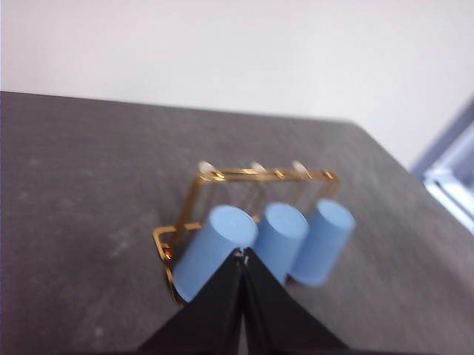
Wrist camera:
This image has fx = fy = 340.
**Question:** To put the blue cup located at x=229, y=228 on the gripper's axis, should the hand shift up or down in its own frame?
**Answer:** down

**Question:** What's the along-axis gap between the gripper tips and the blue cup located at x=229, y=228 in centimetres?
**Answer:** 22.4

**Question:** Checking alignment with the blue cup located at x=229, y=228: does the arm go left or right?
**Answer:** left

